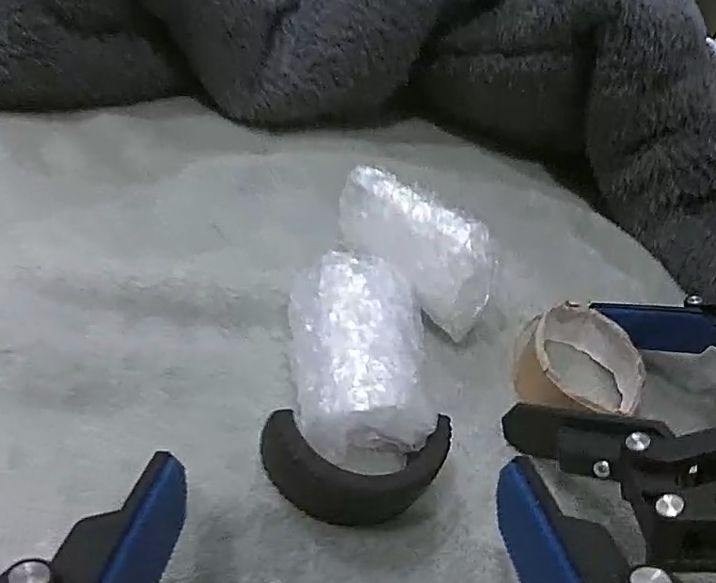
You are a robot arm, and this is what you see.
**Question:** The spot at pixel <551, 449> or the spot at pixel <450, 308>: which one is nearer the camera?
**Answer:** the spot at pixel <551, 449>

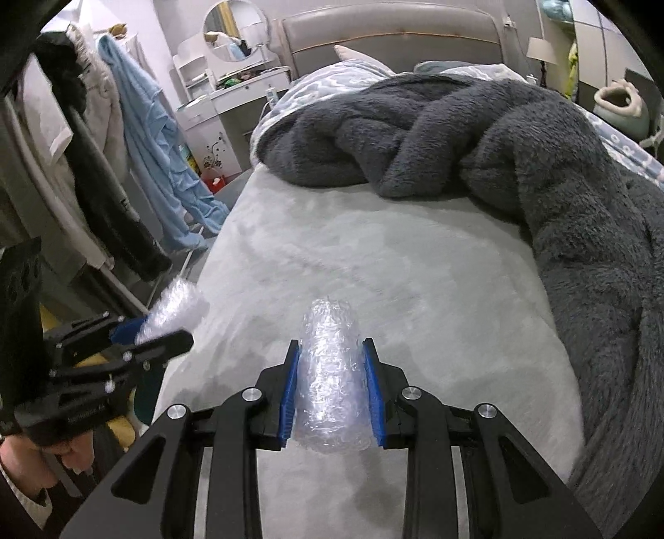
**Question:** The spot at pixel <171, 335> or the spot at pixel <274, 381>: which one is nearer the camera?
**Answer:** the spot at pixel <274, 381>

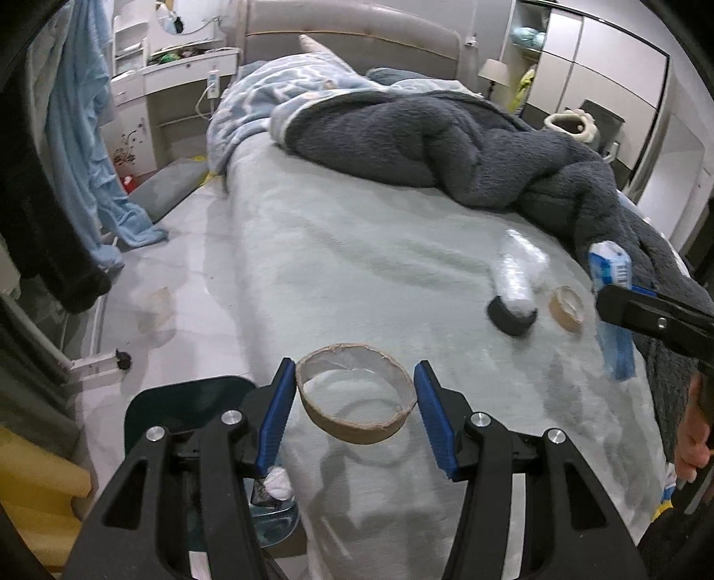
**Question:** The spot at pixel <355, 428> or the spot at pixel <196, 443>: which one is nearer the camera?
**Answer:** the spot at pixel <196, 443>

